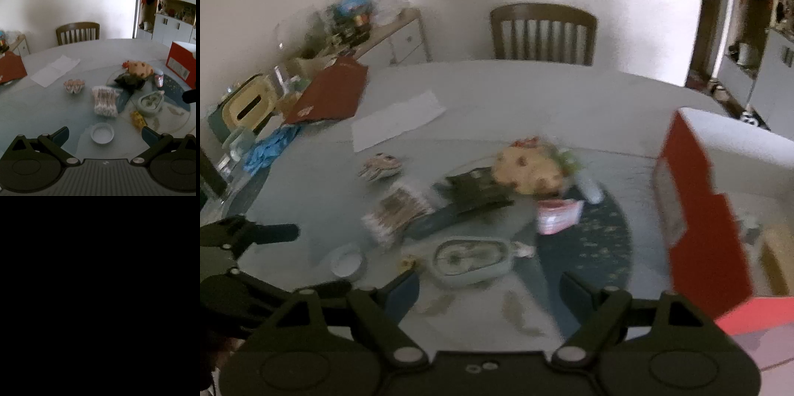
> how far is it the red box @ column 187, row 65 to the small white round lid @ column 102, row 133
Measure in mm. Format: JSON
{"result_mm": 343}
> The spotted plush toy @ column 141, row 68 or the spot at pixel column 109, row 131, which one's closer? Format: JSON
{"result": "spot at pixel column 109, row 131"}
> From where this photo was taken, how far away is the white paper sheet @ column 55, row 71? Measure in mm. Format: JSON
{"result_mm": 347}
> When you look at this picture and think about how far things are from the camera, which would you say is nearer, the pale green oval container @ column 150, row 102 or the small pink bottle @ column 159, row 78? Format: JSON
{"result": "pale green oval container"}
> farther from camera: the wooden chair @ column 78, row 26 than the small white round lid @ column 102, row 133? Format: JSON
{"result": true}
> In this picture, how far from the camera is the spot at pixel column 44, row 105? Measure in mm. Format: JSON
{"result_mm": 248}
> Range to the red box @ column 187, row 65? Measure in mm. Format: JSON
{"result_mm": 276}
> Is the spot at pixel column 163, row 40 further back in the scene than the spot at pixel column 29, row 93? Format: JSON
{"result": true}
